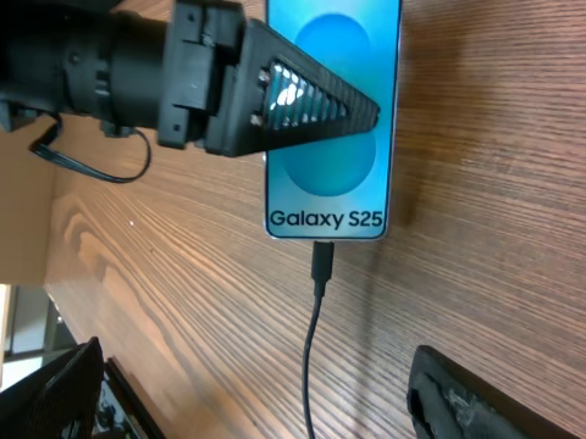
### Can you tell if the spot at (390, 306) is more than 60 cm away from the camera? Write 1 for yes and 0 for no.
0

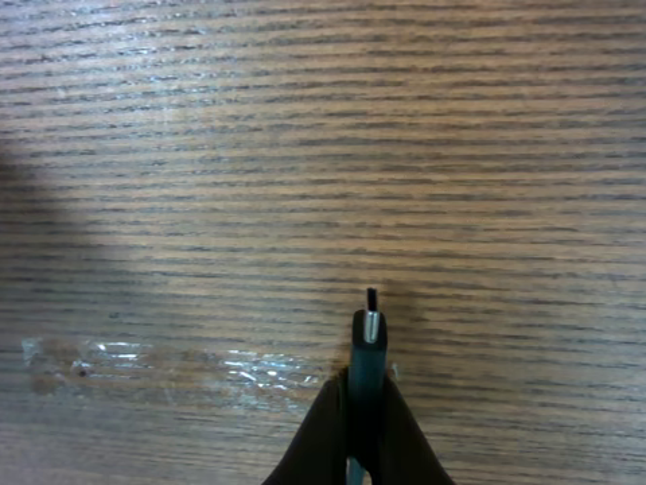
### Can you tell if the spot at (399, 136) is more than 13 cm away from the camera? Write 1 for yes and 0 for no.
0

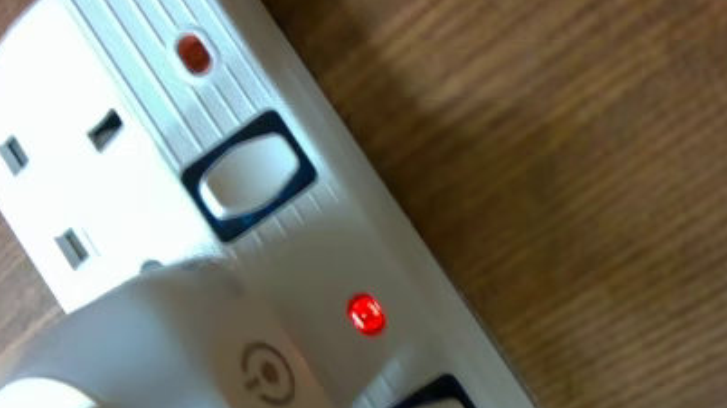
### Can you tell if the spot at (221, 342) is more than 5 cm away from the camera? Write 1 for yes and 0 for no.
1

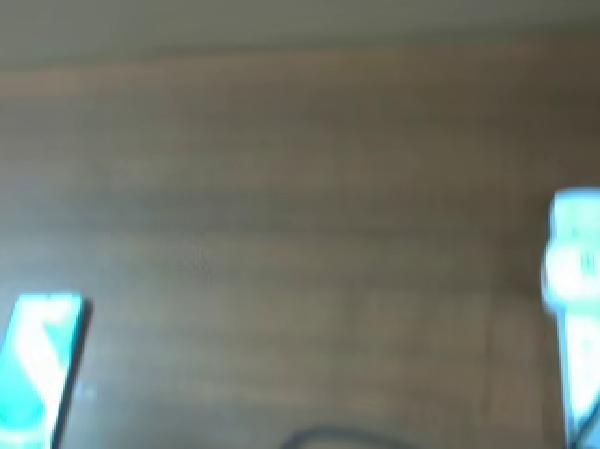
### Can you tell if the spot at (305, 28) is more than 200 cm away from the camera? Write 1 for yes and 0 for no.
0

